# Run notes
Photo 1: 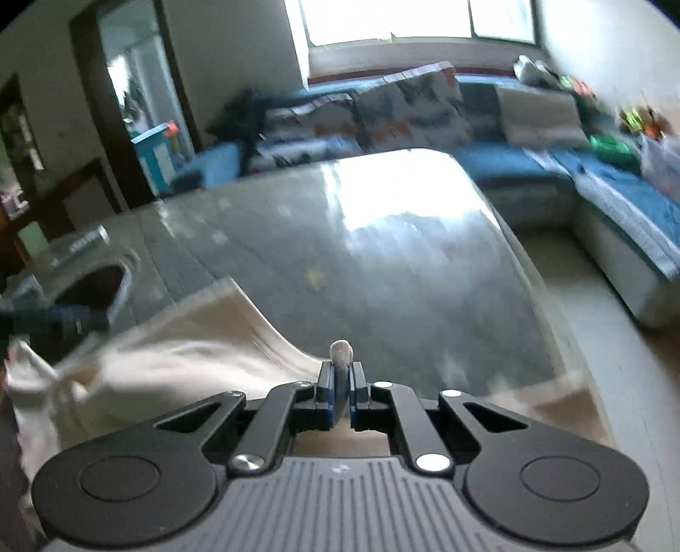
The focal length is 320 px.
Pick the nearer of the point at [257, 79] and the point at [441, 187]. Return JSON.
{"value": "point at [441, 187]"}
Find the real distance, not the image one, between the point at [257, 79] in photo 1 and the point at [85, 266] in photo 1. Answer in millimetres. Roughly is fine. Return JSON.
{"value_mm": 1688}
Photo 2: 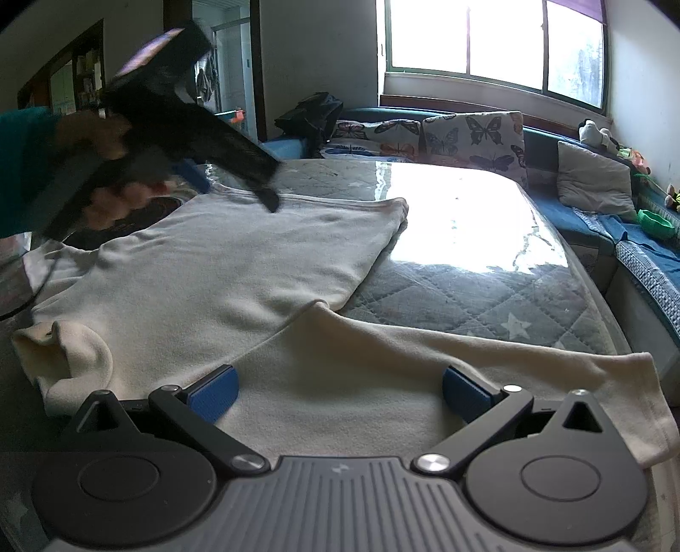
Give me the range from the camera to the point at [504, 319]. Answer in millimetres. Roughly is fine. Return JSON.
{"value_mm": 201}
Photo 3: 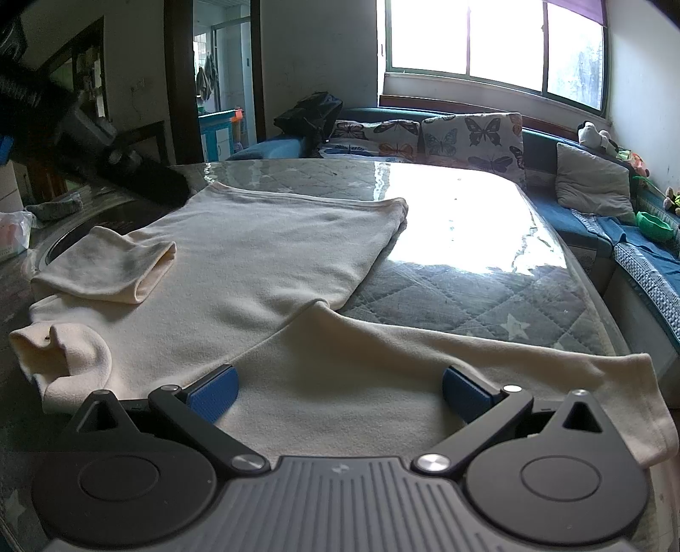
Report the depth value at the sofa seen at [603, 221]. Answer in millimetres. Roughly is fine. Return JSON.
{"value_mm": 1229}
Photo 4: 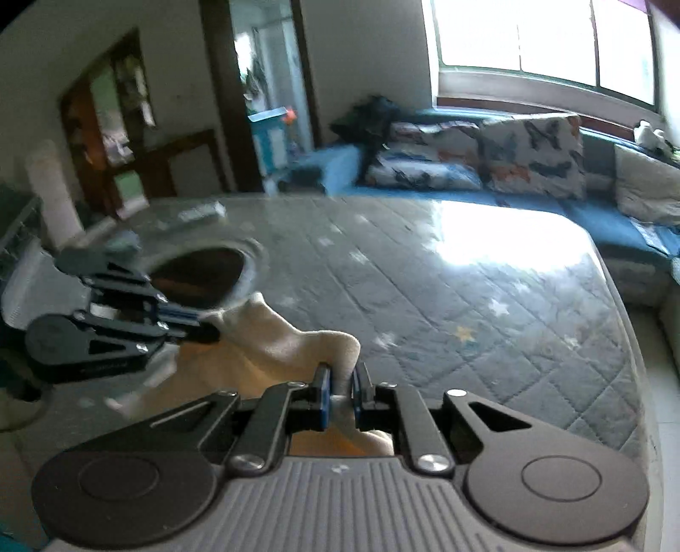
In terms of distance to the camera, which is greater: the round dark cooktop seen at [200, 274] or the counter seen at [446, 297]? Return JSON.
{"value": "round dark cooktop"}
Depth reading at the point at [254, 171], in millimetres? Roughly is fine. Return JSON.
{"value_mm": 2527}
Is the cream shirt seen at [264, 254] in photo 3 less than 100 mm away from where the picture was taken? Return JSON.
{"value": false}
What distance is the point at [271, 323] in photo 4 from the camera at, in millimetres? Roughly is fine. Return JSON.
{"value_mm": 207}
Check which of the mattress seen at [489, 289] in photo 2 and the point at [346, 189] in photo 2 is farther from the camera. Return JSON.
{"value": "point at [346, 189] in photo 2"}
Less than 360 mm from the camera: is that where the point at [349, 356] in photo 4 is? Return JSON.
{"value": true}
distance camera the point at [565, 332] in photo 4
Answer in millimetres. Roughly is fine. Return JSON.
{"value_mm": 271}
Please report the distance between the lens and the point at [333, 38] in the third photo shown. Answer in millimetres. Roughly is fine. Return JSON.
{"value_mm": 1505}
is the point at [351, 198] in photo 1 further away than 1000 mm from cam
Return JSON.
{"value": false}
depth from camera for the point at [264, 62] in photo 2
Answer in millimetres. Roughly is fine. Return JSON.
{"value_mm": 1653}
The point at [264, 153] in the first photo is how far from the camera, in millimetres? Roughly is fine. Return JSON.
{"value_mm": 1511}
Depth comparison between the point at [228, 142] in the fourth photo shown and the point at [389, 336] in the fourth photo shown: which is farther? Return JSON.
{"value": "point at [228, 142] in the fourth photo shown"}
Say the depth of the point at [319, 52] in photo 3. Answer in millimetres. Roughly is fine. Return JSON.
{"value_mm": 1570}
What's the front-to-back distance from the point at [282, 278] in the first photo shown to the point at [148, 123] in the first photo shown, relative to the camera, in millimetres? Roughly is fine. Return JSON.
{"value_mm": 2616}
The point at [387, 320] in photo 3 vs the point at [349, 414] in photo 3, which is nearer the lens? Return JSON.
{"value": "point at [349, 414] in photo 3"}
